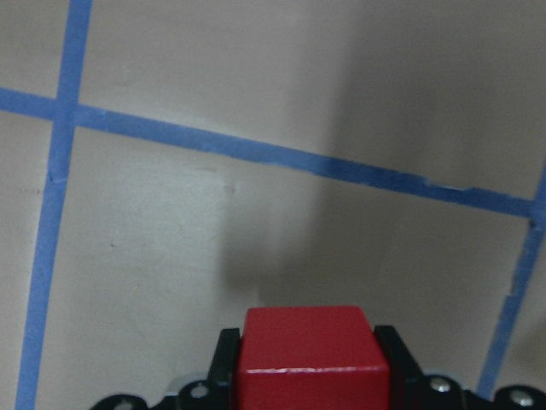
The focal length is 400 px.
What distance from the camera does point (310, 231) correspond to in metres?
0.213

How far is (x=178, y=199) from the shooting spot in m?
0.209

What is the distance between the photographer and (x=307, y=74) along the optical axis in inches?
7.96

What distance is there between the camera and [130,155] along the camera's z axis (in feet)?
0.673

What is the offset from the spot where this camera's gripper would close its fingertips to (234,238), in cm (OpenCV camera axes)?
(-3.5, -4.0, 5.3)

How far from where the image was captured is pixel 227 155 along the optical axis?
0.676 ft

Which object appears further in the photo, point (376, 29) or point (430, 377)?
point (376, 29)

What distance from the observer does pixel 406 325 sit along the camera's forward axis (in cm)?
22.3

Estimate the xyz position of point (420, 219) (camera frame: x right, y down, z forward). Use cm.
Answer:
(7.8, 0.7, 21.4)

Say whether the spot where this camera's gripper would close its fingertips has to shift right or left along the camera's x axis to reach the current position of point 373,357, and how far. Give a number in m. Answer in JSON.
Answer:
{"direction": "right", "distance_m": 0.019}

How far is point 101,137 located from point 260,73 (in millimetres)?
88

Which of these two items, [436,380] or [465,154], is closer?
[436,380]

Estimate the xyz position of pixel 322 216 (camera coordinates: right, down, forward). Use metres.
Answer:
(0.026, 0.005, 0.212)

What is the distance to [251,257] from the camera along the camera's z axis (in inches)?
8.46

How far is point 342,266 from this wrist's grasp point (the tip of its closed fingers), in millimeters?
66

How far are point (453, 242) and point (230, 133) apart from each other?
0.134 m

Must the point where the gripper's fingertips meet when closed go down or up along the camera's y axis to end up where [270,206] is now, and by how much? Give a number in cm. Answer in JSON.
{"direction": "up", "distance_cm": 5.8}

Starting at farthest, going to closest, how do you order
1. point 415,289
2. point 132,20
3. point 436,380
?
point 415,289, point 132,20, point 436,380

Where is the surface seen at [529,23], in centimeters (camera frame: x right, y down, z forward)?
(13.0, -9.3, 20.0)

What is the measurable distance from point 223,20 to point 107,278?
14.8 cm

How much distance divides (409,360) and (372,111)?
127 millimetres

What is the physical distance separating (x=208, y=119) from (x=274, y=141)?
3.6 centimetres

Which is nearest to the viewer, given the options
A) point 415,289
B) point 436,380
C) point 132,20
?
point 436,380

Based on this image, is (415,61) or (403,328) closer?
(415,61)

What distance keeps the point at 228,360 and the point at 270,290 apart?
90 millimetres

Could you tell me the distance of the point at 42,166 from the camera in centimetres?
20.4

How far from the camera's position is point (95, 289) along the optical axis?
21.5cm
